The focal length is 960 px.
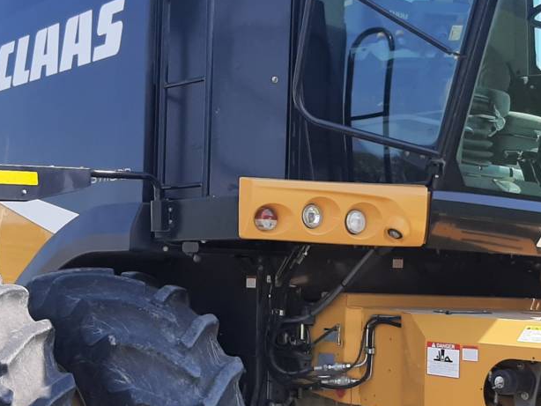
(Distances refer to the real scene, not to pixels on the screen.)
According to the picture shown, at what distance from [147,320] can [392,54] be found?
122 cm

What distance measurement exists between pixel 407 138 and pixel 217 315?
100 centimetres

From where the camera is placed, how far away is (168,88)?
3427mm

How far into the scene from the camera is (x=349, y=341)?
3193 mm

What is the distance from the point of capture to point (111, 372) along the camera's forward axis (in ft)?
8.77

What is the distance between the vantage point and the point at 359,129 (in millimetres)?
3249

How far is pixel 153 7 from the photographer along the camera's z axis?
3.47 m

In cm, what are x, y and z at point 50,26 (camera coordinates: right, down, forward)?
(-92, -74, 408)

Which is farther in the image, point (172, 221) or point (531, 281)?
point (531, 281)

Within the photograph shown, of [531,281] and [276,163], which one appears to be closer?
[276,163]

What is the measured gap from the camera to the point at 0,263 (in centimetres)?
423

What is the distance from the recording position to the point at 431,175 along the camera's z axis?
313 centimetres

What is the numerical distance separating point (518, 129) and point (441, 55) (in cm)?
41

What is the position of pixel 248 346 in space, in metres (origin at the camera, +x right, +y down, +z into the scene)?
(-0.08, 0.51, 3.39)

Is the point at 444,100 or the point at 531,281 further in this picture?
the point at 531,281

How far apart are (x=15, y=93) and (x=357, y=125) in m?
1.73

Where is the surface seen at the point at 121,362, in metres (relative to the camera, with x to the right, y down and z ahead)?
(-0.43, 0.45, 2.70)

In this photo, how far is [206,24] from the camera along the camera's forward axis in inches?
131

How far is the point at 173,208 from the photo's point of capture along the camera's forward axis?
3327 mm

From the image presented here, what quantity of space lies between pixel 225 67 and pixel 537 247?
126 cm

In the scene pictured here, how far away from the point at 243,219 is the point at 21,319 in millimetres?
722
